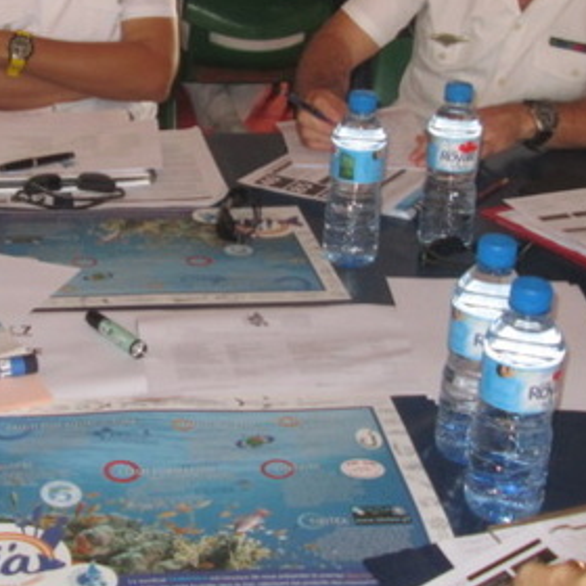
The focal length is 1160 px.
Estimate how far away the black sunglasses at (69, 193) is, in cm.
194.8
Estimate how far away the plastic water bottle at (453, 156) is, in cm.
187.3
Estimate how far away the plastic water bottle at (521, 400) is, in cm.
121.0
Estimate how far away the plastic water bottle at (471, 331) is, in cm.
134.3
